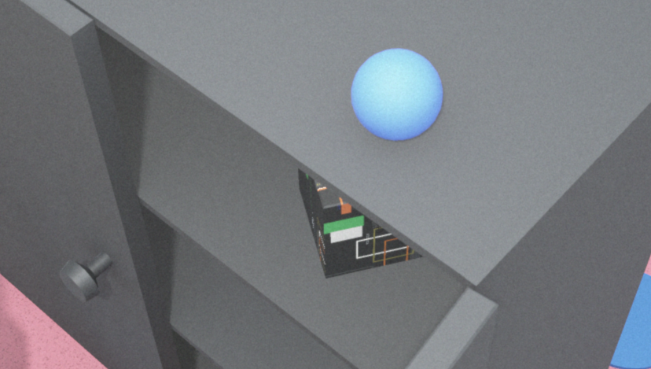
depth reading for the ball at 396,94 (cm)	46.0
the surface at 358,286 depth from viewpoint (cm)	61.1
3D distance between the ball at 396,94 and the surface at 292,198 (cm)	19.7
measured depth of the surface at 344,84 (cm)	50.8
